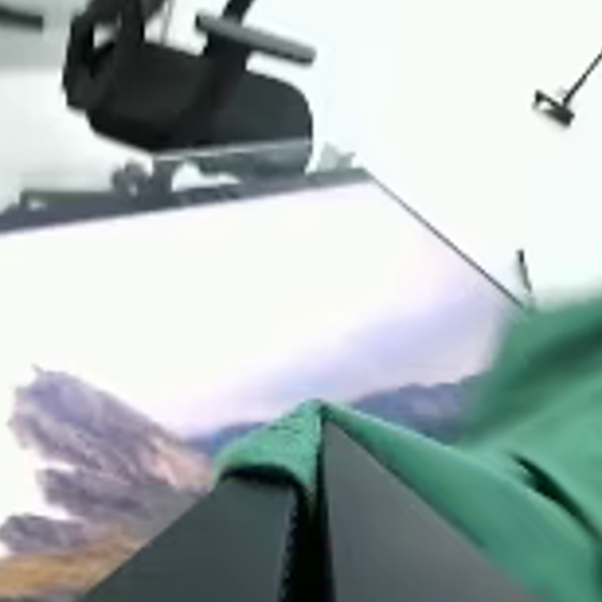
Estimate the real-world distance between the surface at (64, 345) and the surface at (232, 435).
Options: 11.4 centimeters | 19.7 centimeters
19.7 centimeters
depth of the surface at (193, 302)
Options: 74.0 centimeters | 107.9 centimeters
107.9 centimeters
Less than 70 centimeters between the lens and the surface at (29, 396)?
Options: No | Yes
No
